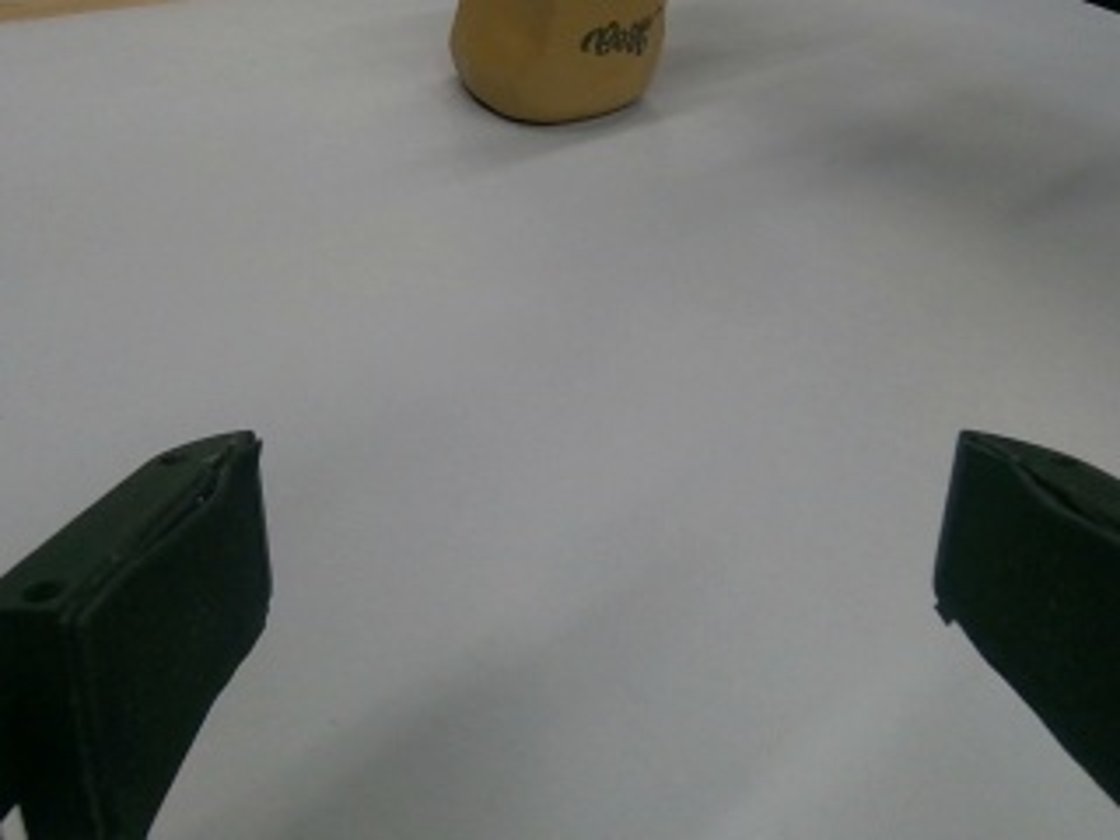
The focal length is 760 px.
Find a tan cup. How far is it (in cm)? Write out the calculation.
Location: (558, 57)
Edge pixels: (456, 61), (656, 61)
Apparent span = 656 − 456 = 200 px
Real span ≈ 7.9 cm
Distance from the camera = focal length × real span ÷ apparent span = 760 × 7.9 ÷ 200 = 30.0 cm
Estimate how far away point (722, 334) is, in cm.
22.1
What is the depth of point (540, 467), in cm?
17.9
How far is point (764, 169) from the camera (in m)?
0.293
